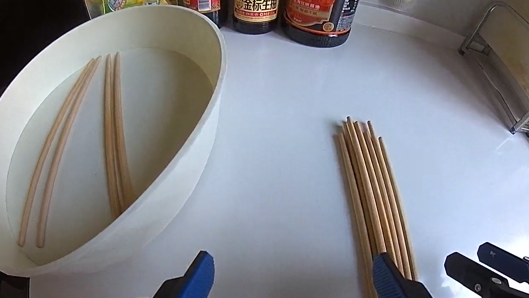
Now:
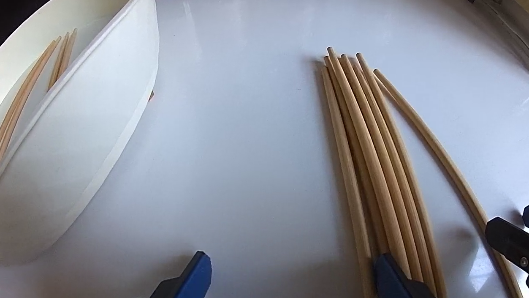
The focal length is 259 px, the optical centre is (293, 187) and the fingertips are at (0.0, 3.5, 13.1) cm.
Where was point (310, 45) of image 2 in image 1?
[329, 109]
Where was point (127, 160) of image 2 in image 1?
[194, 198]
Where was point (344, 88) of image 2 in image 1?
[356, 151]
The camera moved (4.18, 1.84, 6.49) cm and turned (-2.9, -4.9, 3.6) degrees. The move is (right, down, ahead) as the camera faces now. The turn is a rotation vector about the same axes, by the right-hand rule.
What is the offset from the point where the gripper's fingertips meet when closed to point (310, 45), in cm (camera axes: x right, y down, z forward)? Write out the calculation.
Match in image 1: (329, 109)
Lens distortion: too large to triangulate
Depth by eye ≈ 19.0 cm
Right of the camera ≈ 1.3 cm
Down from the camera ≈ -11.7 cm
Offset = (right, down, depth) - fingertips = (1.3, -11.7, 19.0) - (0.0, 3.5, 13.1) = (1.3, -15.2, 5.9) cm
Between the fingers? no
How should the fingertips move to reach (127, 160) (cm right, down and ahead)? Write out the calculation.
Match in image 1: (194, 198)
Lens distortion: too large to triangulate
Depth by eye ≈ 14.0 cm
Right of the camera ≈ -10.6 cm
Down from the camera ≈ -1.7 cm
Offset = (right, down, depth) - fingertips = (-10.6, -1.7, 14.0) - (0.0, 3.5, 13.1) = (-10.6, -5.2, 0.9) cm
Between the fingers? no
